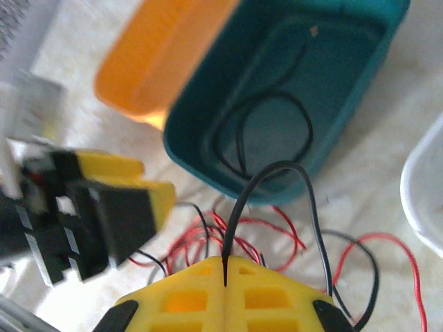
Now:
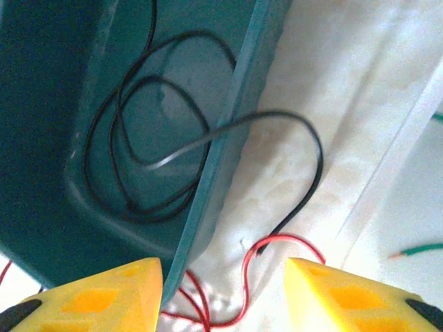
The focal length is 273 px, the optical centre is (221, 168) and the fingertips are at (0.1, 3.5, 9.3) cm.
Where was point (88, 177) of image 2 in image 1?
[216, 140]
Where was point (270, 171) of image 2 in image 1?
[355, 153]
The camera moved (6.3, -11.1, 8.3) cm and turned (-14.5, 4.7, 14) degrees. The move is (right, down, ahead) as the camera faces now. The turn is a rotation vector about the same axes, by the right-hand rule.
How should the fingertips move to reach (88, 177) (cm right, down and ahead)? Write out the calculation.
Same point in image 1: (216, 140)
Lens distortion: small
Without the rotation = (216, 140) rotated by (14.5, -4.7, -14) degrees = (177, 72)
Shift in y = 72 - 177 = -105 px
Pixels from centre = 72 - 168 = -96 px
Depth = (focal length * move down - pixels from centre * move ahead) / shift = (273 * (-11.1) - (-96) * 8.3) / (-105) = (-3030.3 - (-796.8)) / (-105) = -2233.5 / (-105) = 21.3 cm
Right of the camera = (x - centre x) * depth / focal length = (88 - 221) * 21.3 / 273 = -10.4 cm
Down from the camera = (y - centre y) * depth / focal length = (177 - 168) * 21.3 / 273 = 0.7 cm
From the fingertips = (right, down, depth) - fingertips = (-10.4, 0.7, 21.3) - (0.1, 3.5, 9.3) = (-10.5, -2.8, 12.0) cm
Would closing now pinch that exact spot? no
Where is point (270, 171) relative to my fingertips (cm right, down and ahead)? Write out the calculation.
Same point in image 1: (355, 153)
Lens distortion: small
Without the rotation = (355, 153) rotated by (14.5, -4.7, -14) degrees = (319, 53)
Shift in y = 53 - 171 = -118 px
Pixels from centre = 53 - 168 = -115 px
Depth = (focal length * move down - pixels from centre * move ahead) / shift = (273 * (-11.1) - (-115) * 8.3) / (-118) = (-3030.3 - (-954.5)) / (-118) = -2075.8 / (-118) = 17.6 cm
Right of the camera = (x - centre x) * depth / focal length = (270 - 221) * 17.6 / 273 = 3.2 cm
Down from the camera = (y - centre y) * depth / focal length = (171 - 168) * 17.6 / 273 = 0.2 cm
From the fingertips = (right, down, depth) - fingertips = (3.2, 0.2, 17.6) - (0.1, 3.5, 9.3) = (3.1, -3.3, 8.3) cm
Would closing now pinch that exact spot? no
